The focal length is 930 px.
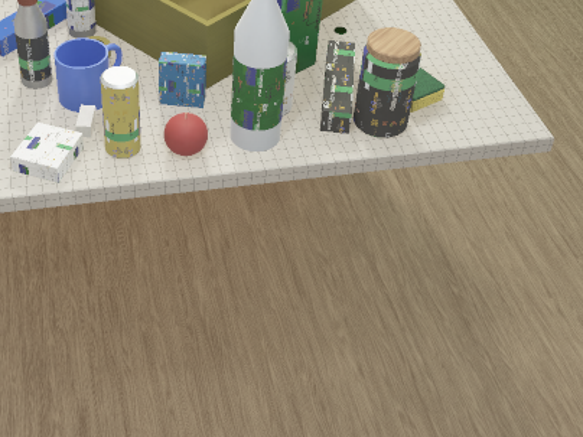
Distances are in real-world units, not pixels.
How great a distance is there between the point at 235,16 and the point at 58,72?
29.0 cm

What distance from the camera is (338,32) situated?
1.62 metres

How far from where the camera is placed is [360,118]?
1.42 meters

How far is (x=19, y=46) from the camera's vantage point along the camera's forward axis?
4.589 ft

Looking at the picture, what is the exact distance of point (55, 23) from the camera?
158.0cm

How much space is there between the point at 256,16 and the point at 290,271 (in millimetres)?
1092

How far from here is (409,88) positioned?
1.37m

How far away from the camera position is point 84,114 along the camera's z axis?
4.522ft

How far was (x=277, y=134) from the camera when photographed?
4.536ft

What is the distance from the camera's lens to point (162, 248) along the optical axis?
2.27 metres

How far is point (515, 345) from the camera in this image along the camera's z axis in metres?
2.15

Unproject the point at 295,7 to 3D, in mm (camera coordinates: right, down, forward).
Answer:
(6, -326, 1428)

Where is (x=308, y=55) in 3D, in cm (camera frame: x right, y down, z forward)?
(2.7, -26.8, 152.4)

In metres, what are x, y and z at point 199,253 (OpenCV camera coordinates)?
(-0.224, 0.084, 2.272)
